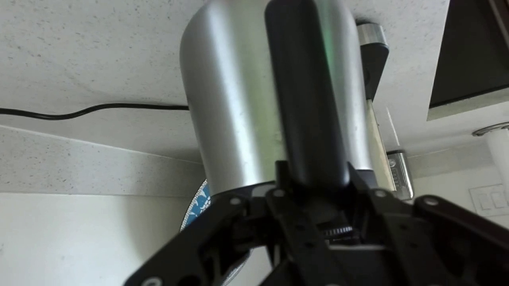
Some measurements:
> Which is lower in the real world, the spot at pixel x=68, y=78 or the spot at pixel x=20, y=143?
the spot at pixel x=68, y=78
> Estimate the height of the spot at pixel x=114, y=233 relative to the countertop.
approximately 177 mm
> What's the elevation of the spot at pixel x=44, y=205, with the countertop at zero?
approximately 121 mm
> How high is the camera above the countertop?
approximately 209 mm
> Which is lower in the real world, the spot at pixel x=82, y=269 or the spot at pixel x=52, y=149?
the spot at pixel x=52, y=149
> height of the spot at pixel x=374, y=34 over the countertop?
approximately 24 mm
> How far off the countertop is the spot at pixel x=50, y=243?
approximately 183 mm
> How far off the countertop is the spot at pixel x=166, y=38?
approximately 0 mm
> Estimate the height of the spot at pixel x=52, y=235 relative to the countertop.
approximately 171 mm
